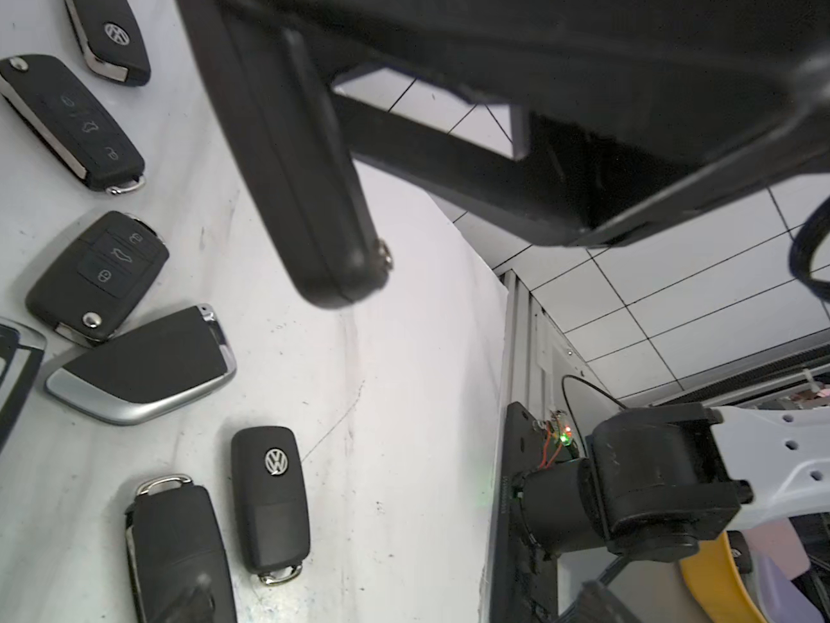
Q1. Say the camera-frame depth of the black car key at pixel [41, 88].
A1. 7.9 inches.

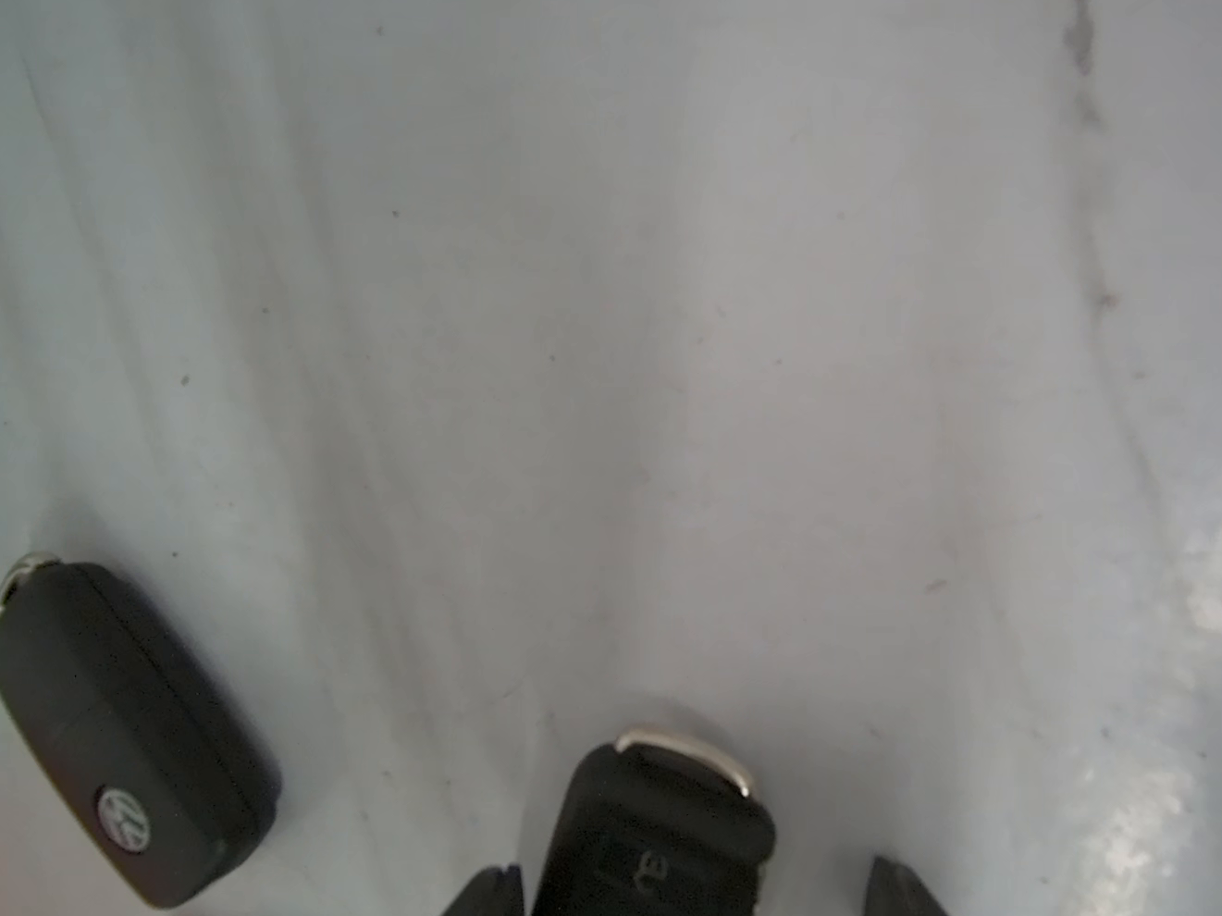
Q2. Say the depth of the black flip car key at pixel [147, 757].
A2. 4.6 inches.

